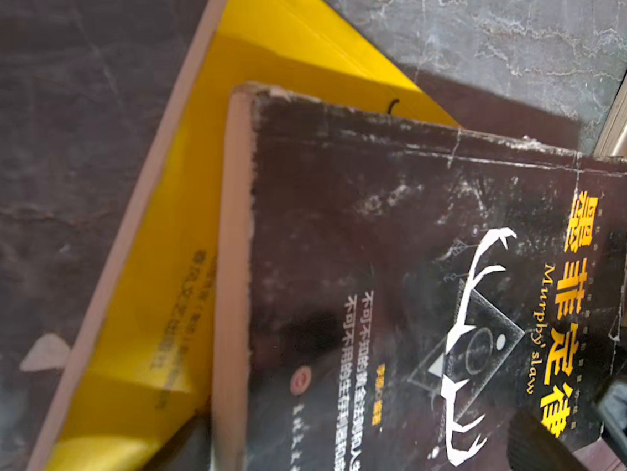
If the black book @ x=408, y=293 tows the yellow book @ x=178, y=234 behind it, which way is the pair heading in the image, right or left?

right

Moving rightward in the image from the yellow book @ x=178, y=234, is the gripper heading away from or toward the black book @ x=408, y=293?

toward

